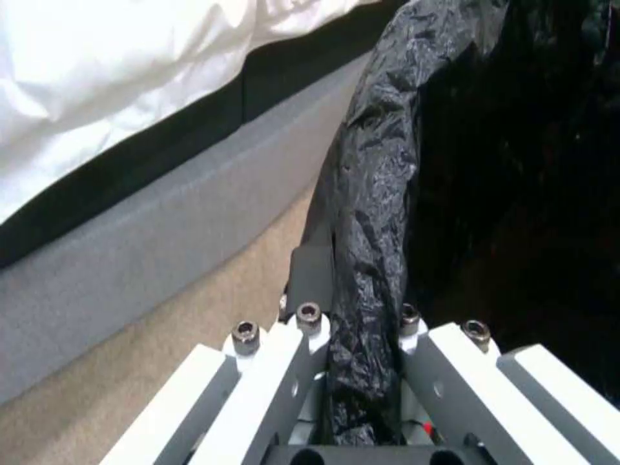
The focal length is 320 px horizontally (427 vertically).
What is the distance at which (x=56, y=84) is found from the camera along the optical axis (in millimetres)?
238

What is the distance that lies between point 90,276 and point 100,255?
1.09 inches

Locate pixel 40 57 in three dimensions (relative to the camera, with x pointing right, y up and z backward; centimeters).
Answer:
(-19.3, 9.4, -22.2)

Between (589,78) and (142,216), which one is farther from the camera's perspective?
(142,216)

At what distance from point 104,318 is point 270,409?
1.608ft

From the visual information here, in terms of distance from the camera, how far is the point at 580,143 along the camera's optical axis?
16.4cm

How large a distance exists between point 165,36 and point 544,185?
0.312 meters

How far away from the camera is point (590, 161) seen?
0.165 m

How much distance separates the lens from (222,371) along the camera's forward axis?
8.2 centimetres

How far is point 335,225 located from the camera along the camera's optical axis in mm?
113

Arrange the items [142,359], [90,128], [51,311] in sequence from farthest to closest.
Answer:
[142,359] > [51,311] > [90,128]

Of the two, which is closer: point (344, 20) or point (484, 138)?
point (484, 138)

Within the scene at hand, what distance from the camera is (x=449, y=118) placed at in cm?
15.1

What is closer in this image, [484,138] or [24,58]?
[484,138]

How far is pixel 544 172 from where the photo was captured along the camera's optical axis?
0.584ft

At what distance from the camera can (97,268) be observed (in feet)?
1.333

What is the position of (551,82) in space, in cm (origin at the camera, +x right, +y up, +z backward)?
(11.9, 5.7, -15.6)

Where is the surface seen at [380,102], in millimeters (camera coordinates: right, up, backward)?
(25, 36, -115)

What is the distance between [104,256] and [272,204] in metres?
0.302

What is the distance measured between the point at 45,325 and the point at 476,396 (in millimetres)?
505

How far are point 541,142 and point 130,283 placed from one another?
19.45 inches

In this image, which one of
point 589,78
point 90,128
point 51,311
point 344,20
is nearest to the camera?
point 589,78

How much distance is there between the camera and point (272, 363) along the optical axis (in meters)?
0.079
